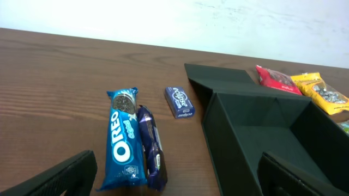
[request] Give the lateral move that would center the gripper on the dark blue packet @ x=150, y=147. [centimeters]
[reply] Laterally, the dark blue packet @ x=150, y=147 lies away from the gripper tips by 3.7 cm to the left.
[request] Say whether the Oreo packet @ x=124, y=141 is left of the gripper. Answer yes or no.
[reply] Yes.
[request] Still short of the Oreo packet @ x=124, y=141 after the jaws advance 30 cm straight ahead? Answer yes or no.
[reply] No.
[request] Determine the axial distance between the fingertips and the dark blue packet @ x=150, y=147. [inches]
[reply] The fingertips would draw even with the dark blue packet @ x=150, y=147 after a forward move of 5.0 in.
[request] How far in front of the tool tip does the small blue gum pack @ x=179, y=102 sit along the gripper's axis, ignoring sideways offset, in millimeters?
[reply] In the gripper's forward direction, the gap from the tips to the small blue gum pack @ x=179, y=102 measures 239 mm.
